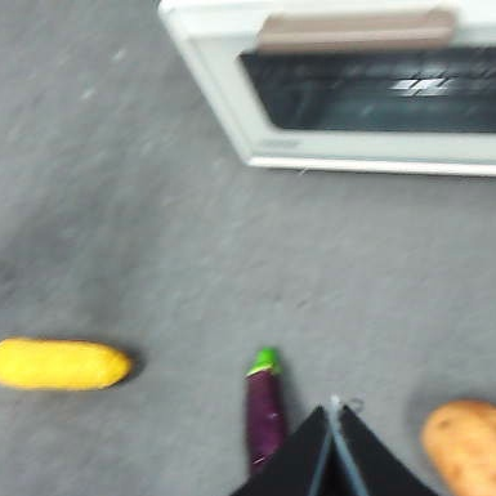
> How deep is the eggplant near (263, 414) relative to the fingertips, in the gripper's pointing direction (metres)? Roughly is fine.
~0.26 m
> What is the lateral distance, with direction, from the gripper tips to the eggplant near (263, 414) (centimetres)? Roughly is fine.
left: 5 cm
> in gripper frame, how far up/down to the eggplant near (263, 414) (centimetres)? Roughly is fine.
down: 16 cm
